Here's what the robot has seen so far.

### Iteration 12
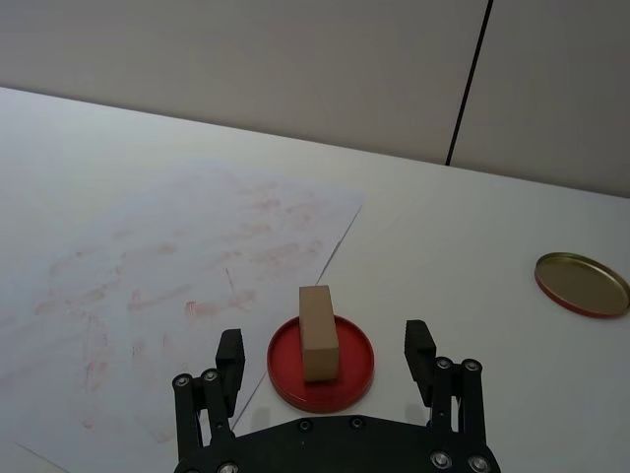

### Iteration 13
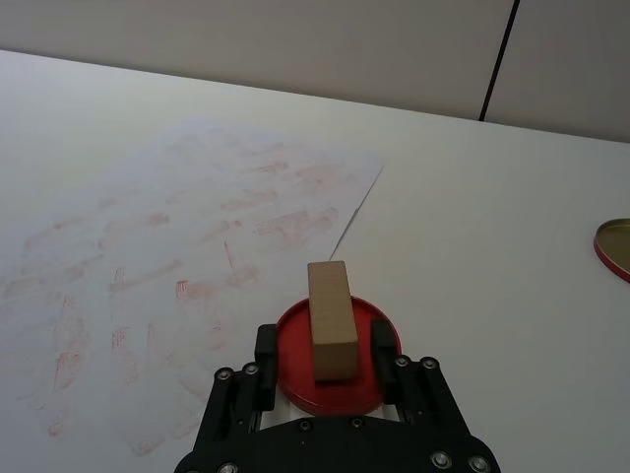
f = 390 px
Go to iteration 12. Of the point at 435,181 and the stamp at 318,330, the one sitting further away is the point at 435,181.
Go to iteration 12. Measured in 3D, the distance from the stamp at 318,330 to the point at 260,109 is 34 cm.
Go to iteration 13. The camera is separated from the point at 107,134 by 36 cm.
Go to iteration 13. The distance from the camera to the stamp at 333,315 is 17 cm.
